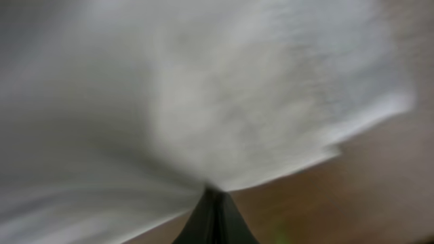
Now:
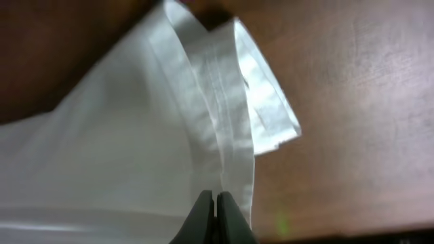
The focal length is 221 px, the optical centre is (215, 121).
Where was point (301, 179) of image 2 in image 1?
[302, 194]
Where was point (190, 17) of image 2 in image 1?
out of view
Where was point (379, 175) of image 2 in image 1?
out of view
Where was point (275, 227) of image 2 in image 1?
out of view
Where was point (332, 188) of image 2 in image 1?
[365, 192]
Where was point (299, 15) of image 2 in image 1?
out of view
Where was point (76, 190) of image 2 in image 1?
out of view
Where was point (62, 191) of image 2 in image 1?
out of view
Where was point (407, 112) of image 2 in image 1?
out of view
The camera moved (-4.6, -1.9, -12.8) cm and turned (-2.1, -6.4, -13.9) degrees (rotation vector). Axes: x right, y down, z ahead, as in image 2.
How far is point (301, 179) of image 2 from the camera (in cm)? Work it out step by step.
Same point in image 1: (302, 194)
Lens distortion: small
With the camera's turn undone = (302, 194) rotated by (2.1, 6.4, 13.9) degrees = (310, 211)
Disparity in y = 211 − 179 = 32 px
Pixels from centre = 211 − 121 = 90 px
Depth = (focal length × move down − pixels from centre × move ahead) / disparity = (221 × (-1.9) − 90 × (-12.8)) / 32 = (-419.9 − (-1152)) / 32 = 732.1 / 32 = 22.9 cm
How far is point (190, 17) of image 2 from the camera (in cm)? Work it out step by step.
Same point in image 1: out of view, so can't triangulate
Estimated depth ≈ 14.3 cm
